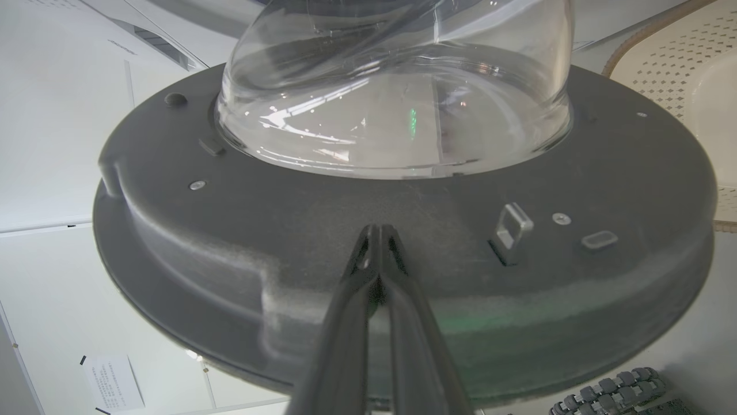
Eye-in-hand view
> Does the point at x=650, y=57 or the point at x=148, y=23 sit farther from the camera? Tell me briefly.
The point at x=650, y=57 is the more distant one.
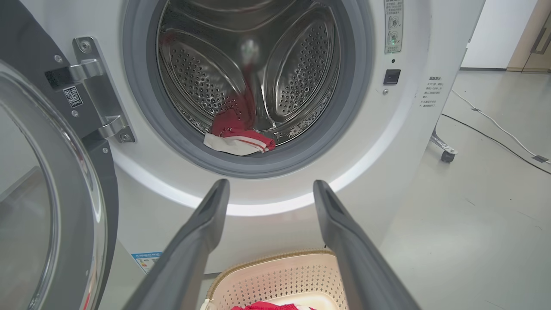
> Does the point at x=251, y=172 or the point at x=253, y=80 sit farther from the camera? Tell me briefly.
The point at x=253, y=80 is the more distant one.
